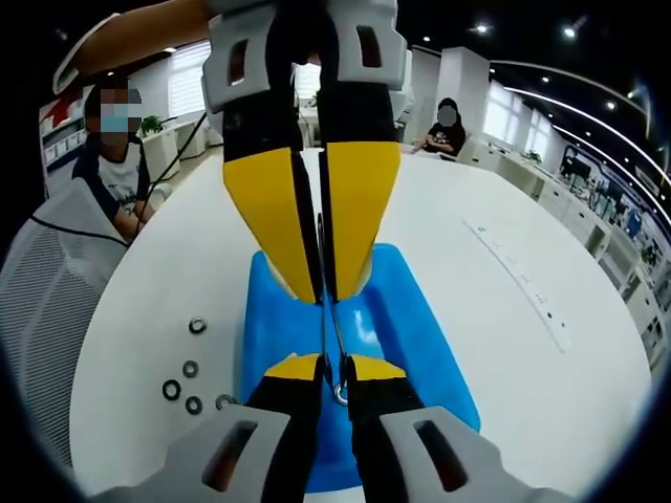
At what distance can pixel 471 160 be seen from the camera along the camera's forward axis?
3.257 metres

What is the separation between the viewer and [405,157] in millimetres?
658

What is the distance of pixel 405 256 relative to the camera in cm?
26.6

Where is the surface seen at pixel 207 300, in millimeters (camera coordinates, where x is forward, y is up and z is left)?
(190, -43, 129)

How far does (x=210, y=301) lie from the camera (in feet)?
0.621

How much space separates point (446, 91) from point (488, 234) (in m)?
4.348

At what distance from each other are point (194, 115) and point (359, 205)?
5002 millimetres

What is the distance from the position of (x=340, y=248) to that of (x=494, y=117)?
5.405 m

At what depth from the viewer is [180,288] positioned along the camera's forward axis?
0.194 m

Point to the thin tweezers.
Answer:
[330,326]

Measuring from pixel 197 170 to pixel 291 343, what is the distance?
55.8cm

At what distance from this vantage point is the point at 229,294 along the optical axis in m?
0.198

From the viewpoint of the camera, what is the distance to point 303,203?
0.064 meters

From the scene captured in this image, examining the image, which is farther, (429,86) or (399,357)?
(429,86)

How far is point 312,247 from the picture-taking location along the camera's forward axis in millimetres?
68

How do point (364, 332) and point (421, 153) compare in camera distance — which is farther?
point (421, 153)

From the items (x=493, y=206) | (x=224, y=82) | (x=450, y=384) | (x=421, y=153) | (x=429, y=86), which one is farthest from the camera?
(x=429, y=86)

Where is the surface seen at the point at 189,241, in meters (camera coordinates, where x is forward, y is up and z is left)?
(0.255, 0.021, 0.203)
